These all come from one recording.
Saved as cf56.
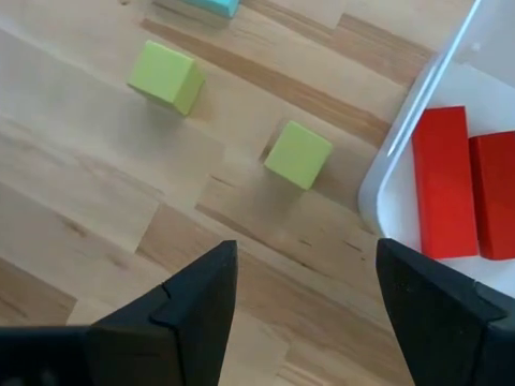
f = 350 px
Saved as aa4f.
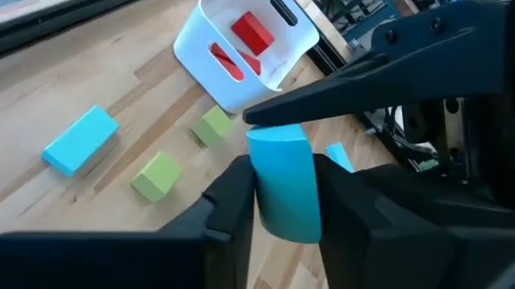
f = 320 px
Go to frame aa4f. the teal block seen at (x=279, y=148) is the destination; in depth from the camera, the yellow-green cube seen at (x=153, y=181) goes closer
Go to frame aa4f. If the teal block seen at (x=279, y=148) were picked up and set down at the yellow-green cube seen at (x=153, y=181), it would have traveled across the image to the left.
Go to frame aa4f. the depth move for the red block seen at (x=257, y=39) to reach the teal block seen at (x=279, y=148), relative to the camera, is closer
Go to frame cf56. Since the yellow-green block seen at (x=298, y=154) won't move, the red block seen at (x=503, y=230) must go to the left in the image to meet it.
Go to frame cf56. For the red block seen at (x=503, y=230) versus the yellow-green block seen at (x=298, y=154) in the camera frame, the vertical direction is down.
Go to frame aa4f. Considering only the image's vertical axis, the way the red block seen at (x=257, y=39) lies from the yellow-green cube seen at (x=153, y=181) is up.
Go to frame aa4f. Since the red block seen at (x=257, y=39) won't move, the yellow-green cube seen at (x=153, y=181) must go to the right in the image to meet it.
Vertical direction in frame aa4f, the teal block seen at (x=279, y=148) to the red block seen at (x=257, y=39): up.
